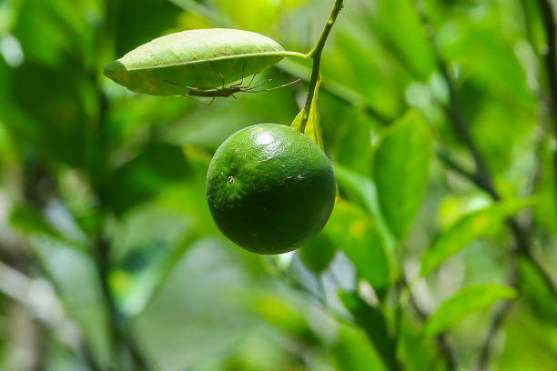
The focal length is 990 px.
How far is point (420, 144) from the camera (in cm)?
43.3
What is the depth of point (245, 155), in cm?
34.5
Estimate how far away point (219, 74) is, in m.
0.326
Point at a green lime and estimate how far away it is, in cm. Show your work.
Position in the image: (270, 188)
Edge pixels: (234, 134), (305, 242)
Size in pixels = sqrt((305 - 234)^2 + (242 - 134)^2) = 129 px
True size: about 4.4 cm
Depth = focal length * true size / size in pixels = 990 * 4.4 / 129 = 33.8 cm
